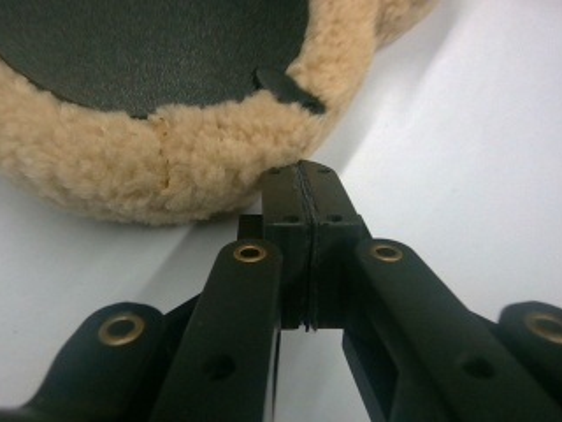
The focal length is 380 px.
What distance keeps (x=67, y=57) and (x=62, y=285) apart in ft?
0.186

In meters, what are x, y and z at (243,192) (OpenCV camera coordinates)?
(-0.009, -0.004, 0.092)

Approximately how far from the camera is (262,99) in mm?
99

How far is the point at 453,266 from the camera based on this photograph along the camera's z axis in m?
0.130

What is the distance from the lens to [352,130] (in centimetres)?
13.7

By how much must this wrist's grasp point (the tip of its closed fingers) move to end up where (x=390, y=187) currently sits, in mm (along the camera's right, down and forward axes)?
(36, -4, 26)

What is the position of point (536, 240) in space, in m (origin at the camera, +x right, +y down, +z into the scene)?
(0.095, 0.011, 0.143)

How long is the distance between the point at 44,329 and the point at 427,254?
11.4 cm

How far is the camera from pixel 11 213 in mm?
99

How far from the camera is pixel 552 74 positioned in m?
0.179

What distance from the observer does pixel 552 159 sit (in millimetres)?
160

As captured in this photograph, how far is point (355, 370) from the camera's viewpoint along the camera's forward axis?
77mm

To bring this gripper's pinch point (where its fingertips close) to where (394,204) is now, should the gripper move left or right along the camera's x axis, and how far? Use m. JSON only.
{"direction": "right", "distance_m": 0.037}

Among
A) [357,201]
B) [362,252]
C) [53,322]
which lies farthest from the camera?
[357,201]

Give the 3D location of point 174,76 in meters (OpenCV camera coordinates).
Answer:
(-0.027, -0.034, 0.096)

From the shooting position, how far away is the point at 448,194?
13.9 centimetres

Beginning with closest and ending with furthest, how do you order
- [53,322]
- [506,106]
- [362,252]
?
[362,252], [53,322], [506,106]

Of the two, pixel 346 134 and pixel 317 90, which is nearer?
pixel 317 90

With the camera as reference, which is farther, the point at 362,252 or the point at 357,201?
the point at 357,201

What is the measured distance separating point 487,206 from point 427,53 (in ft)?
0.226

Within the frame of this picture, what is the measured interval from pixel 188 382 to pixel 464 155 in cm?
13.7

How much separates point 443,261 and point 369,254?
70 mm

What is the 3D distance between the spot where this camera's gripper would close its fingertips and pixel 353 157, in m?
0.038

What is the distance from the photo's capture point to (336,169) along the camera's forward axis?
13.0 cm

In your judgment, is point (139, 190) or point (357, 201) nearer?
point (139, 190)

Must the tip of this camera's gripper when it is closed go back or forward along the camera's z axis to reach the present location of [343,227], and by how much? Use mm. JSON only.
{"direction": "back", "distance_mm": 33}

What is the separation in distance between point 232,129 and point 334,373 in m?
0.072
